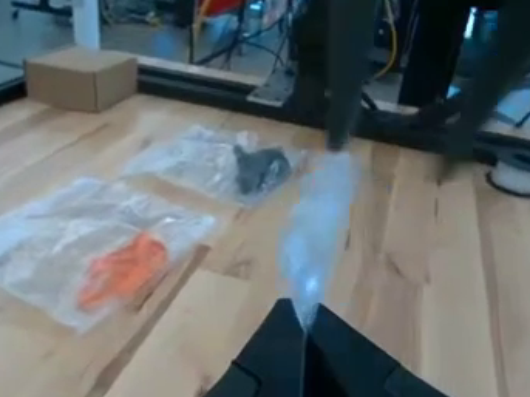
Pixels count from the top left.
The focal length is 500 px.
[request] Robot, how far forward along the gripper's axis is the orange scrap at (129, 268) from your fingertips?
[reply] 24.8 cm
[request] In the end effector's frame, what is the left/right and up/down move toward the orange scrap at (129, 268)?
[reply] left: 10.5 cm, down: 9.3 cm
